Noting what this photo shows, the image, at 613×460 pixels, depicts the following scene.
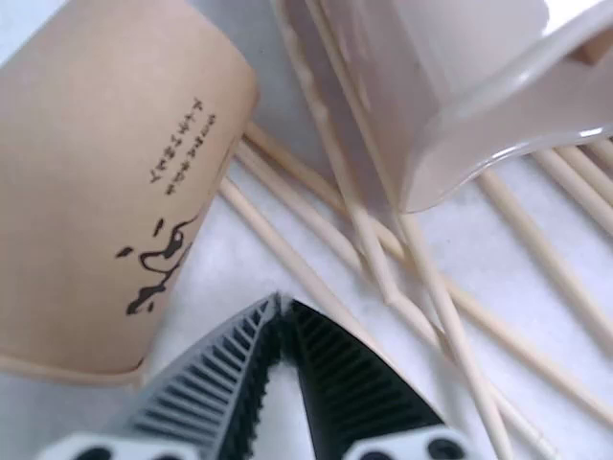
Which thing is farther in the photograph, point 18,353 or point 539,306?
point 539,306

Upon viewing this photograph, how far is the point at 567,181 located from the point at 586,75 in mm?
32

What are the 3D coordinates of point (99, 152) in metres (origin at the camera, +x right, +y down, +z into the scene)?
(-0.040, -0.014, 0.088)

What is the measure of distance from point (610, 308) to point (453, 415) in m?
0.055

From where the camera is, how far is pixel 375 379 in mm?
95

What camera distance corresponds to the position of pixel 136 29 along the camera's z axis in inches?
3.63

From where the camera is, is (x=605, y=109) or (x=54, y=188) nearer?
(x=54, y=188)

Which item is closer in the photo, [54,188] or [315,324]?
[54,188]

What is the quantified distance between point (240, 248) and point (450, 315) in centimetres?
6.6

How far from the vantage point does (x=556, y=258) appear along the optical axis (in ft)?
0.417

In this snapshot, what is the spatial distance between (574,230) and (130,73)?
0.125 metres

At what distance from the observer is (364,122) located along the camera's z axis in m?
0.133

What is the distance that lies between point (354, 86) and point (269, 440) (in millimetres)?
108

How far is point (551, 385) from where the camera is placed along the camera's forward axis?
12.6cm

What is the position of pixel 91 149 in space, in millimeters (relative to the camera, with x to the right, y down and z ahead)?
(-41, -15, 87)

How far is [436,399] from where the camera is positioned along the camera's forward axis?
0.128 m

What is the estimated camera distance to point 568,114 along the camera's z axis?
0.127 meters

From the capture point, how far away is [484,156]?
0.423 ft

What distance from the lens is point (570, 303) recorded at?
0.127 meters

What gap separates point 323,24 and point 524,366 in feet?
0.393

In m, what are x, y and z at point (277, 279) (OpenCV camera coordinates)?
(-0.006, 0.017, 0.134)
